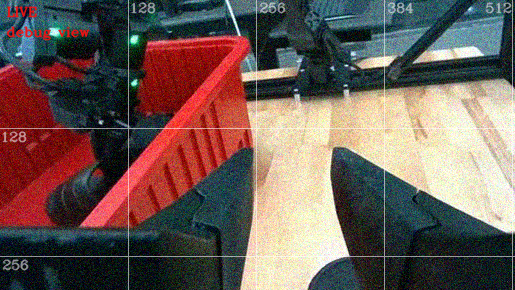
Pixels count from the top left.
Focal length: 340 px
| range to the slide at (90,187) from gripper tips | 424 millimeters. |
